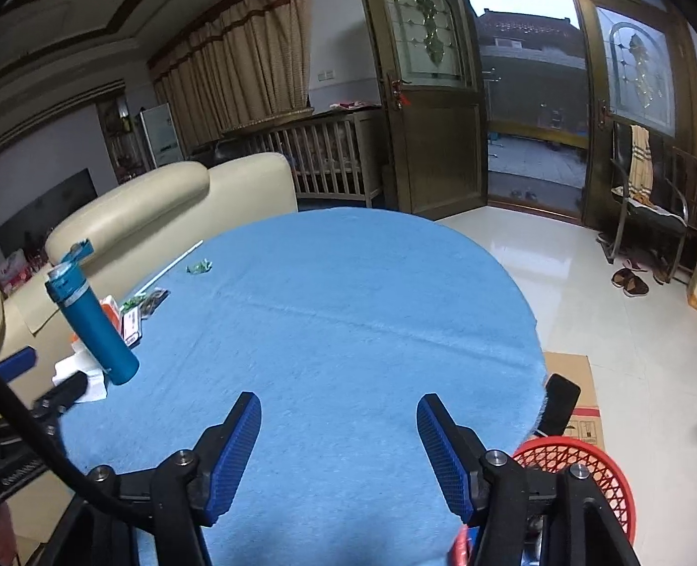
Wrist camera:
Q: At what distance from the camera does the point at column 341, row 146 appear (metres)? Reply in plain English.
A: 2.08 m, roughly.
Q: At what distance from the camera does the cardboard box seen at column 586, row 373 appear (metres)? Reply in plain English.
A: 0.47 m, roughly.
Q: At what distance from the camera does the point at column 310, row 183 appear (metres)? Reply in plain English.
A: 2.42 m, roughly.
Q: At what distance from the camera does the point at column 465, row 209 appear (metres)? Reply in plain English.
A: 2.30 m, roughly.
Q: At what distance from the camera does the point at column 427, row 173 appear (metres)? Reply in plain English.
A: 2.00 m, roughly.
